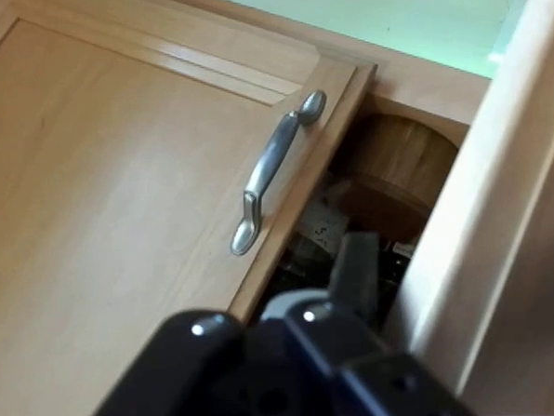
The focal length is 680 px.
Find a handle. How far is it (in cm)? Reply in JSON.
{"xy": [299, 118], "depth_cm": 45.6}
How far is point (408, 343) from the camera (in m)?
0.13
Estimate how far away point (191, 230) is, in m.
0.45
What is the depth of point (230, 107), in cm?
48.8
